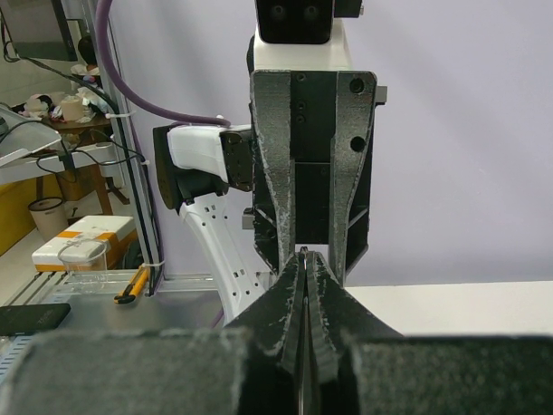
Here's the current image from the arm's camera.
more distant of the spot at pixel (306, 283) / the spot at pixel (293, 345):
The spot at pixel (306, 283)
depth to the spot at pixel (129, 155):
0.751 metres
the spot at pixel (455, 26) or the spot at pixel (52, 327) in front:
The spot at pixel (455, 26)
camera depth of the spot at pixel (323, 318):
0.084 metres
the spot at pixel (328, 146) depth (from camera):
0.221 metres
